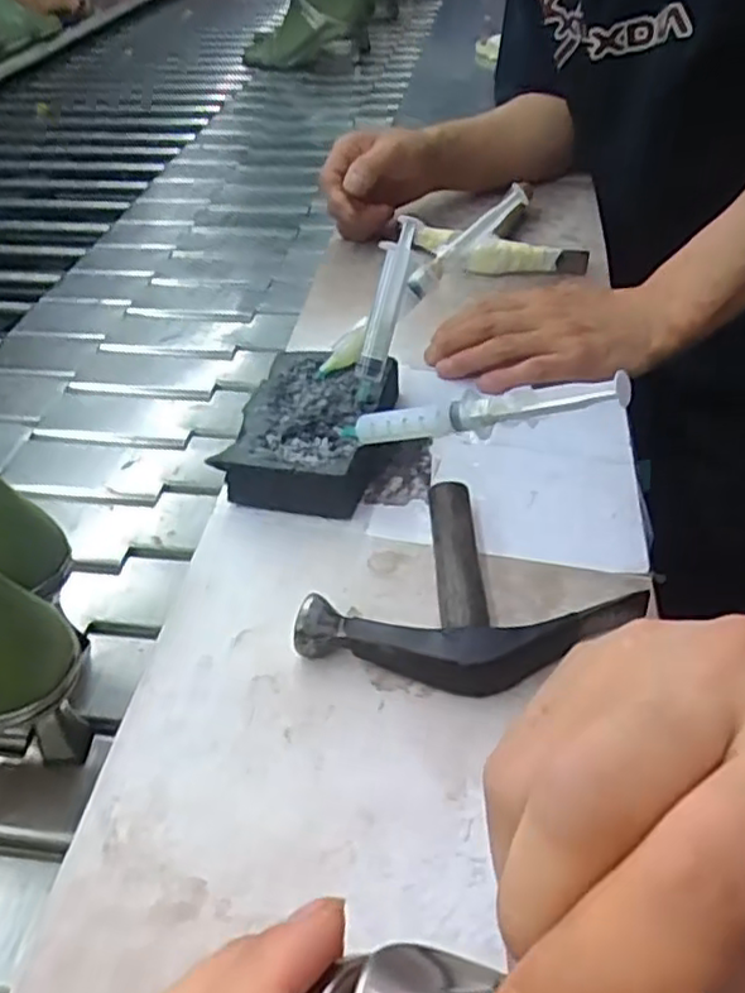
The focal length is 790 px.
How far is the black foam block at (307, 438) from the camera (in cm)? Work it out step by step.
Edges: (353, 367), (261, 508)
True size: about 10.6 cm
Apparent size = sqrt((353 - 261)^2 + (508 - 367)^2) = 168 px
Distance from the camera = focal length * true size / apparent size = 790 * 10.6 / 168 = 49.8 cm
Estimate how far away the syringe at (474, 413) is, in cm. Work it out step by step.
Edges: (354, 428), (631, 395)
True size: about 14.3 cm
Apparent size = sqrt((631 - 354)^2 + (428 - 395)^2) = 279 px
Distance from the camera = focal length * true size / apparent size = 790 * 14.3 / 279 = 40.5 cm
